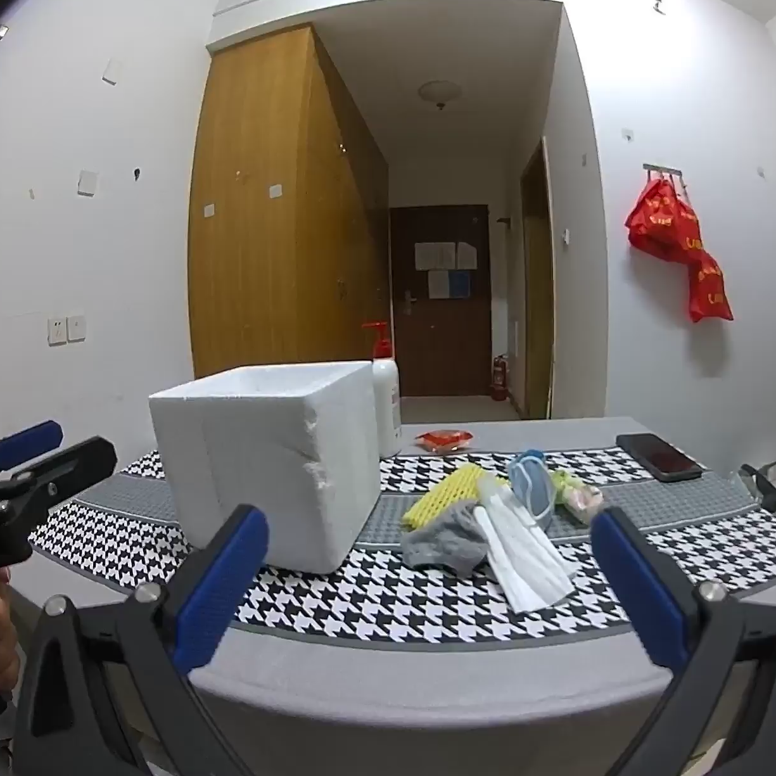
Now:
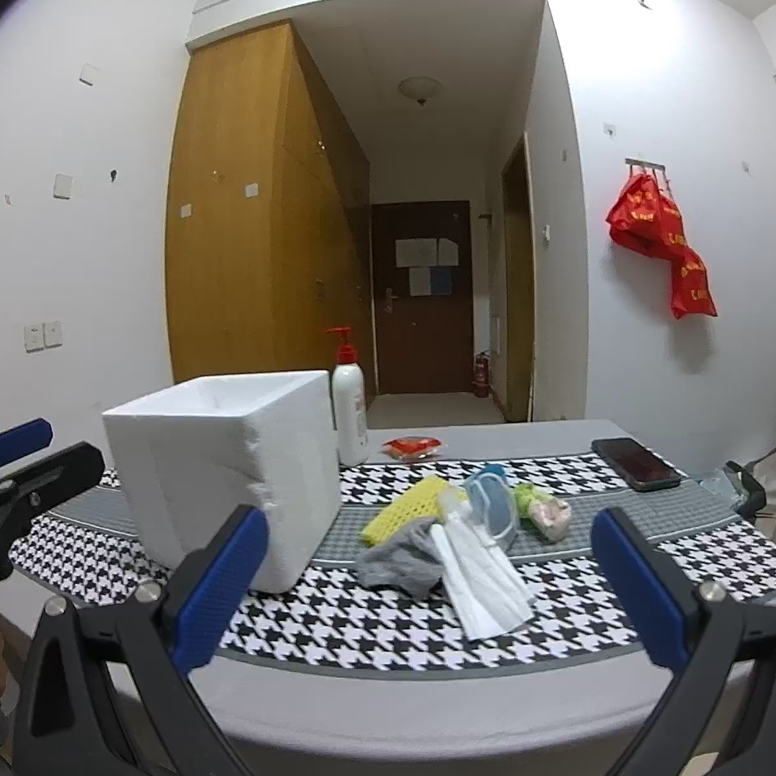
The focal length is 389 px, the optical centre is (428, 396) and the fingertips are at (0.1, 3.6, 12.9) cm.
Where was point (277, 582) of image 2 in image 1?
[325, 562]
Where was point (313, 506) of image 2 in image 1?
[358, 490]
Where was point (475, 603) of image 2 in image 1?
[518, 579]
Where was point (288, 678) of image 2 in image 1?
[340, 653]
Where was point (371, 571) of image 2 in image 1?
[417, 551]
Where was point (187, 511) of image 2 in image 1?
[235, 493]
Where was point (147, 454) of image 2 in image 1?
[197, 435]
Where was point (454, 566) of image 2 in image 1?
[497, 544]
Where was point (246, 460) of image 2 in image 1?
[304, 440]
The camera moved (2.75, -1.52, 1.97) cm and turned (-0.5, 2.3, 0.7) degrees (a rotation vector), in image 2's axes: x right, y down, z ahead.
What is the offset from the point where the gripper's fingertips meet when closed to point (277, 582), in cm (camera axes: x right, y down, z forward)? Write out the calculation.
Same point in image 1: (325, 562)
Lens distortion: too large to triangulate
Depth ≈ 27.9 cm
Right of the camera ≈ -12.6 cm
Down from the camera ≈ 15.4 cm
From the fingertips = (right, down, depth) - fingertips = (-12.6, 15.4, 27.9) - (0.1, 3.6, 12.9) = (-12.7, 11.8, 15.0) cm
Would the fingertips close on that exact spot? no
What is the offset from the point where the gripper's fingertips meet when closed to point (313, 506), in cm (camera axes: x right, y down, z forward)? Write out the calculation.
Same point in image 1: (358, 490)
Lens distortion: too large to triangulate
Depth ≈ 34.8 cm
Right of the camera ≈ -11.0 cm
Down from the camera ≈ 10.4 cm
From the fingertips = (right, down, depth) - fingertips = (-11.0, 10.4, 34.8) - (0.1, 3.6, 12.9) = (-11.1, 6.8, 21.9) cm
Would the fingertips close on that exact spot? no
